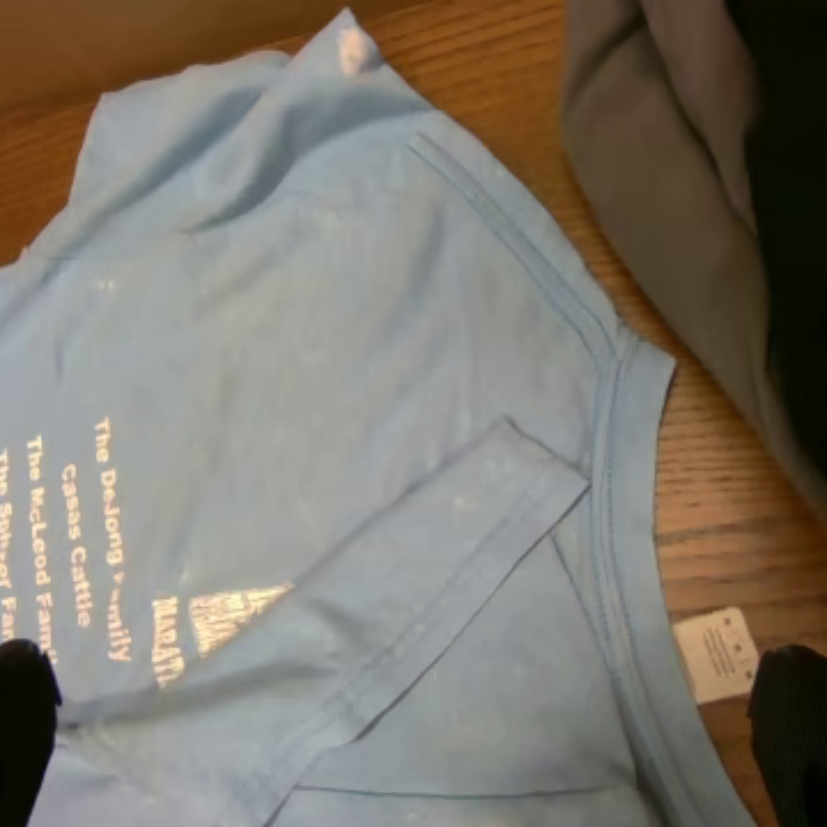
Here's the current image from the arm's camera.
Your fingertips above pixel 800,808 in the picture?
yes
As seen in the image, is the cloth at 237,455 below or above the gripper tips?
above
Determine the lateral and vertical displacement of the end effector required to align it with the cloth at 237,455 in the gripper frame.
left by 73 mm and down by 81 mm
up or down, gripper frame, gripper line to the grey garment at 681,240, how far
up by 22 mm
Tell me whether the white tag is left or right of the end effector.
right
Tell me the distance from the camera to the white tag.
248 mm
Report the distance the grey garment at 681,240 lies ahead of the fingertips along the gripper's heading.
166 mm
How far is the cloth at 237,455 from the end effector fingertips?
240 mm
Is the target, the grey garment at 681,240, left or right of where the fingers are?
right
